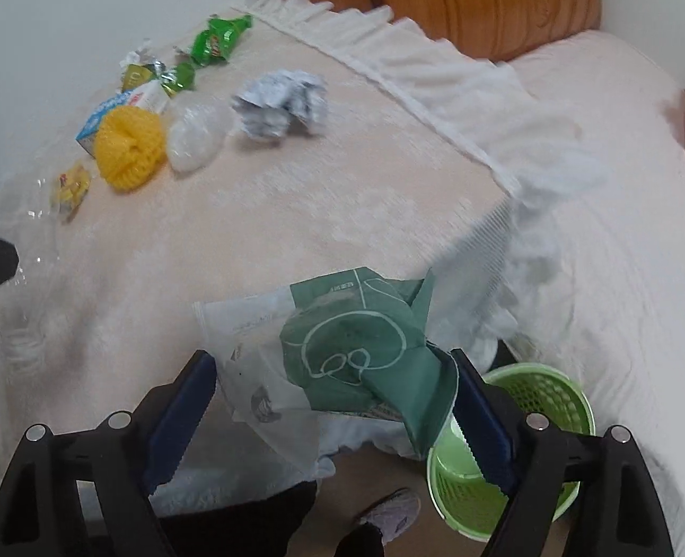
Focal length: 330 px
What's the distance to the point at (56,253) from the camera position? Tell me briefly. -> I'd say 0.238 m.
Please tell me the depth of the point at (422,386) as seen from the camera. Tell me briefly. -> It's about 0.092 m away.
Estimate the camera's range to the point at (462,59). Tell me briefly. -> The point at (462,59) sits about 0.219 m away.
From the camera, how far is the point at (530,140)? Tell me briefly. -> 0.187 m or so.
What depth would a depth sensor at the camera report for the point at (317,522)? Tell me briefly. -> 0.795 m.
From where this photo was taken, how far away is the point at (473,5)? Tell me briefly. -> About 0.480 m from the camera.
